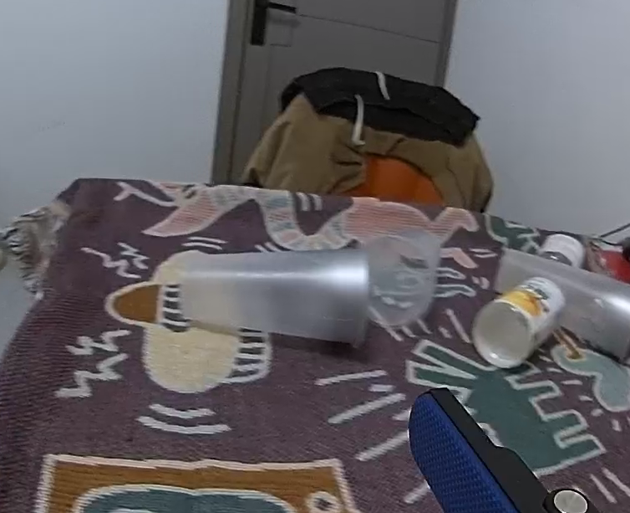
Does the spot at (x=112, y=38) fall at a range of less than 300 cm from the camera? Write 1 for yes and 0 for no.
1
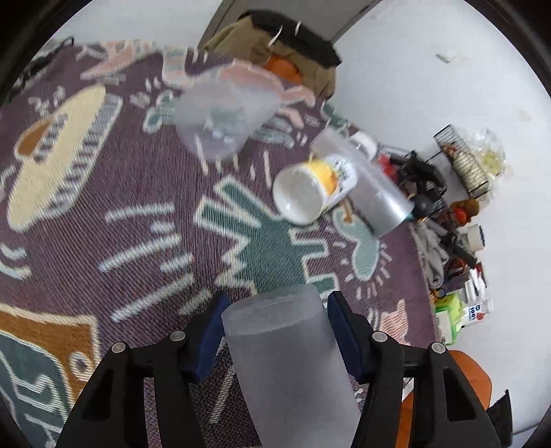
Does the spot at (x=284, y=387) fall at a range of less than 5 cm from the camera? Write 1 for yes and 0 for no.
0
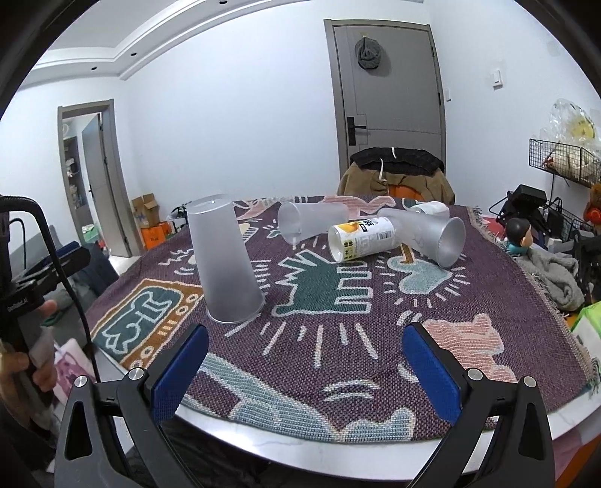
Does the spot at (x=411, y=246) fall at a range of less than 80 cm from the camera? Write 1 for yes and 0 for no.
1
